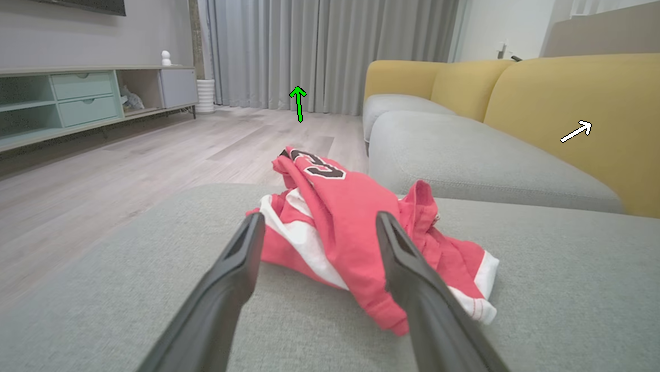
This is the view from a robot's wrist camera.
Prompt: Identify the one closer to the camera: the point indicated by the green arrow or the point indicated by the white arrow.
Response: the point indicated by the white arrow

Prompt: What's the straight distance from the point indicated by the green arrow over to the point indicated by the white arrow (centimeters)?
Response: approx. 324 cm

